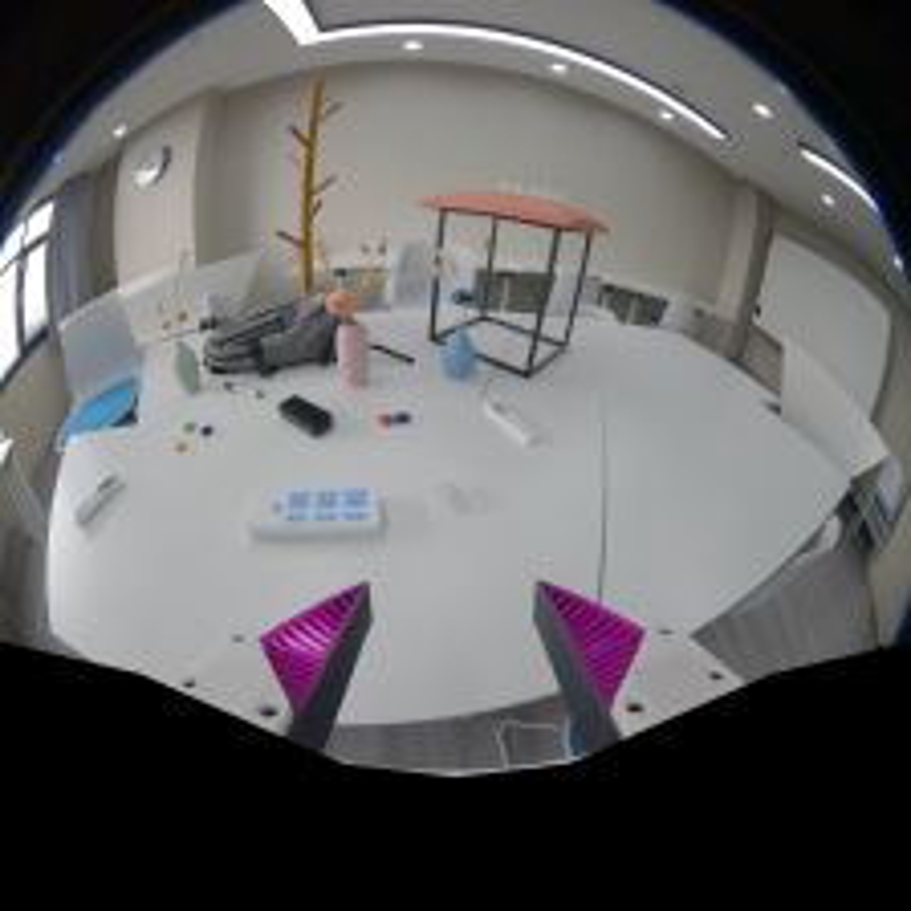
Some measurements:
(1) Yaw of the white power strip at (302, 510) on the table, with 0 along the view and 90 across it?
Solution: 76 deg.
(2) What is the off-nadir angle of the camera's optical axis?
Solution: 50 deg.
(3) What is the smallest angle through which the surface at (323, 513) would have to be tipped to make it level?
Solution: 2 deg.
